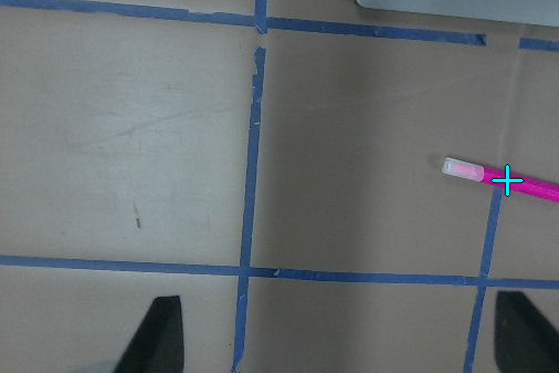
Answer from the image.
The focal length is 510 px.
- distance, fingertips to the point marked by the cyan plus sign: 38.1 centimeters.
